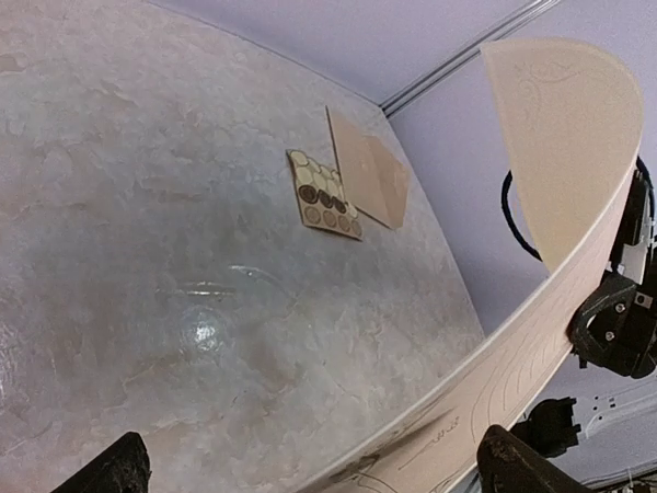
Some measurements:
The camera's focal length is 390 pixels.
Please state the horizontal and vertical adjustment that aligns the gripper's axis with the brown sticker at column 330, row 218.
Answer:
Move the gripper 1.1 in to the right and 2.8 in down.
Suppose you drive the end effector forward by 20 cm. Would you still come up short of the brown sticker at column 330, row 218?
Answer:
yes
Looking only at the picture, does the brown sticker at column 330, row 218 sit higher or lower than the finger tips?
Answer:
In the picture, the brown sticker at column 330, row 218 appears higher than the finger tips.
